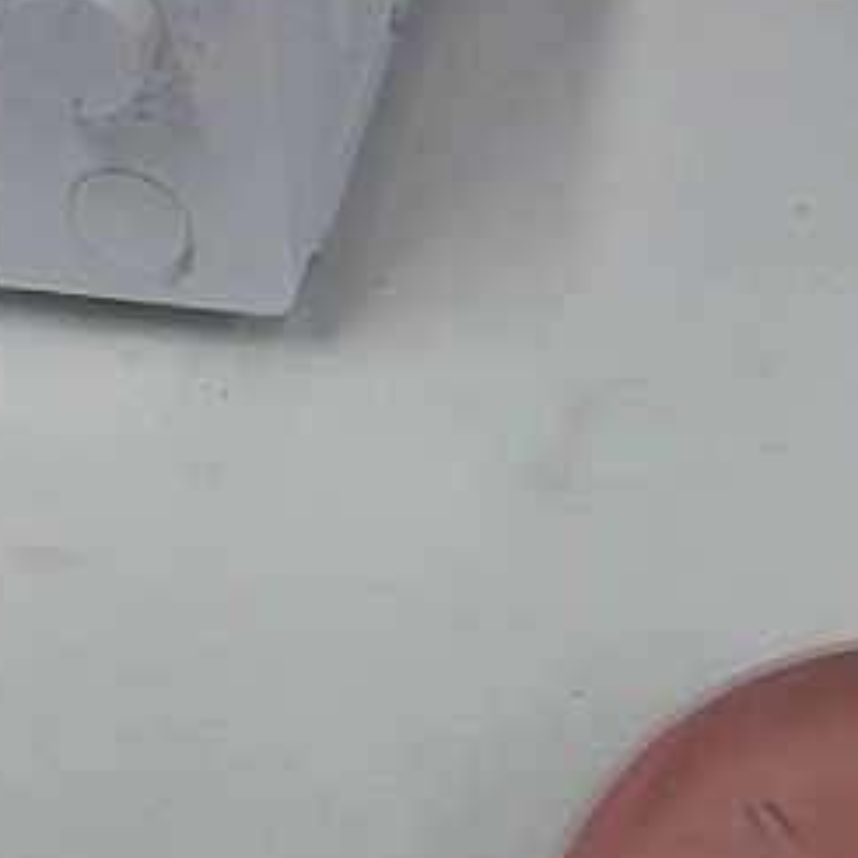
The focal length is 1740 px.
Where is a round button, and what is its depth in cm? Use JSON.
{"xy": [127, 218], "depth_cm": 49.7}
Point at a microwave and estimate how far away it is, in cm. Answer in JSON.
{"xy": [43, 96], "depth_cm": 45.1}
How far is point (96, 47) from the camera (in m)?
0.44
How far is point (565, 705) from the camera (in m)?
0.44
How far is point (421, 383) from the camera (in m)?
0.53
